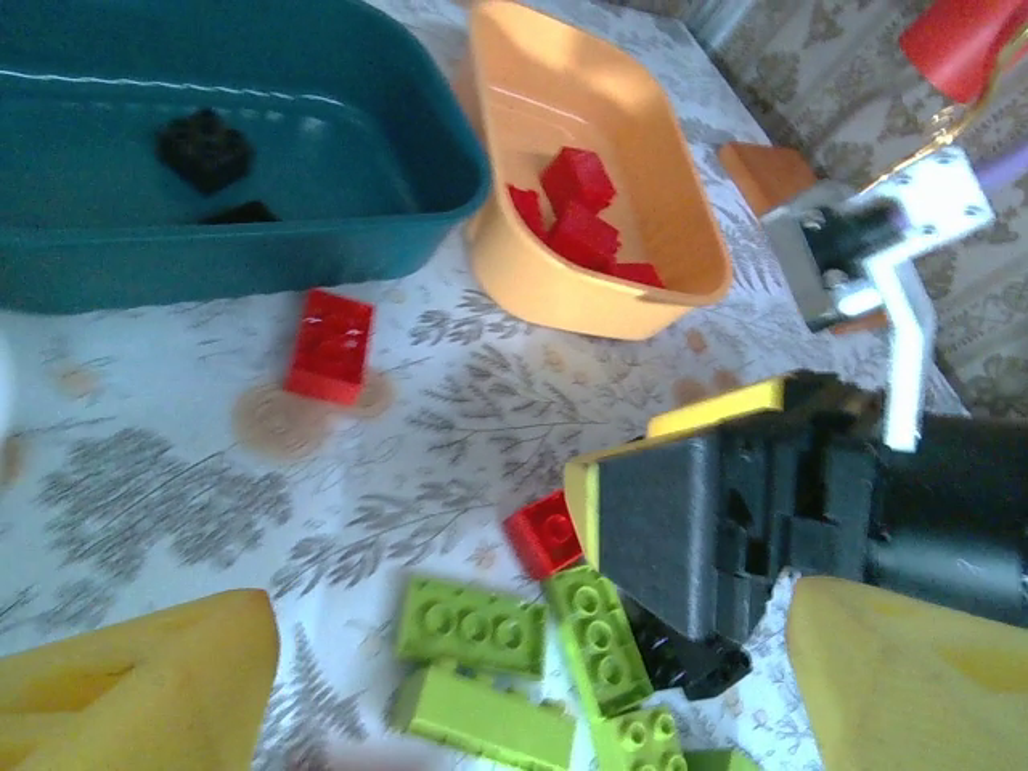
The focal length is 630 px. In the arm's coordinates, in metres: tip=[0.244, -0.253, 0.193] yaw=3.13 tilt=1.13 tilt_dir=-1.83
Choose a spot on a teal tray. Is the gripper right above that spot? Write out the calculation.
Teal tray: pixel (370, 159)
Going straight down, the gripper lands at: (301, 739)
Offset right in the picture: about -0.023 m, ignoring height (the point only appears right of the landing spot because of the viewpoint)
Offset up in the picture: about 0.307 m
Picture right, in the arm's axes = (cos(yaw), sin(yaw)) = (cos(3.13), sin(3.13)) = (-1.000, 0.012)
Picture up, in the arm's axes = (-sin(yaw), cos(yaw)) = (-0.012, -1.000)
Move = offset right * picture right + offset up * picture up = -0.023 * (-1.000, 0.012) + 0.307 * (-0.012, -1.000) = (0.019, -0.307) m
Target = tip + move = (0.244, -0.253) + (0.019, -0.307) = (0.263, -0.560) m
Distance to move = sqrt(0.019^2 + (-0.307)^2) = 0.308 m
Lined up (within 0.02 m)? 0.308 >= 0.02, so no
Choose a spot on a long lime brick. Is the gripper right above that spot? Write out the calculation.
Long lime brick: pixel (487, 630)
Going straight down, the gripper lands at: (301, 739)
Offset right in the picture: about 0.066 m
Offset up in the picture: about 0.043 m
Picture right, in the arm's axes = (cos(yaw), sin(yaw)) = (cos(3.13), sin(3.13)) = (-1.000, 0.012)
Picture up, in the arm's axes = (-sin(yaw), cos(yaw)) = (-0.012, -1.000)
Move = offset right * picture right + offset up * picture up = 0.066 * (-1.000, 0.012) + 0.043 * (-0.012, -1.000) = (-0.067, -0.042) m
Target = tip + move = (0.244, -0.253) + (-0.067, -0.042) = (0.177, -0.295) m
Distance to move = sqrt((-0.067)^2 + (-0.042)^2) = 0.079 m
Lined up (within 0.02 m)? 0.079 >= 0.02, so no
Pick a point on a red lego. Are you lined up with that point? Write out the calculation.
Red lego: pixel (330, 354)
Going straight down, the gripper lands at: (301, 739)
Offset right in the picture: about -0.022 m, ignoring height (the point only appears right of the landing spot because of the viewpoint)
Offset up in the picture: about 0.148 m
Picture right, in the arm's axes = (cos(yaw), sin(yaw)) = (cos(3.13), sin(3.13)) = (-1.000, 0.012)
Picture up, in the arm's axes = (-sin(yaw), cos(yaw)) = (-0.012, -1.000)
Move = offset right * picture right + offset up * picture up = -0.022 * (-1.000, 0.012) + 0.148 * (-0.012, -1.000) = (0.020, -0.148) m
Target = tip + move = (0.244, -0.253) + (0.020, -0.148) = (0.264, -0.401) m
Distance to move = sqrt(0.020^2 + (-0.148)^2) = 0.149 m
Lined up (within 0.02 m)? 0.149 >= 0.02, so no
